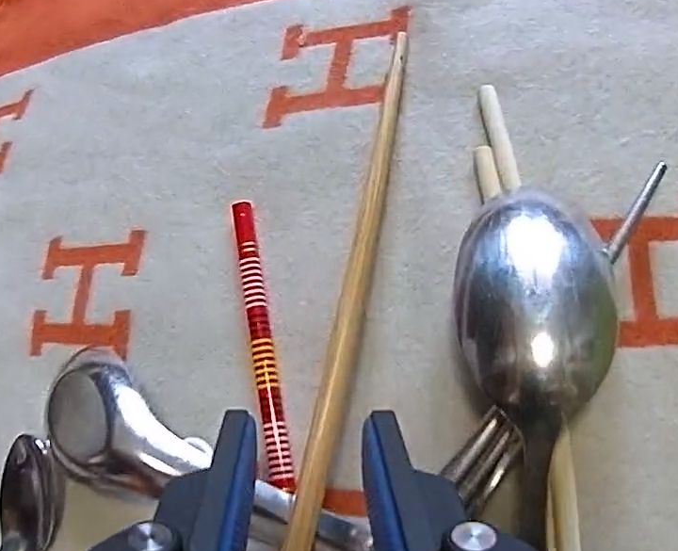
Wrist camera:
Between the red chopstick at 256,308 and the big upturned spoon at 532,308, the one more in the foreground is the big upturned spoon.
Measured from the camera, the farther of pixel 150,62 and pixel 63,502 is pixel 150,62.
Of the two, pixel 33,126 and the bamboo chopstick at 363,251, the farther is pixel 33,126.
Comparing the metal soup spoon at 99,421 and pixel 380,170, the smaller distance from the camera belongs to the metal soup spoon at 99,421.
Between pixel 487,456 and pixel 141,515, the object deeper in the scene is pixel 141,515.
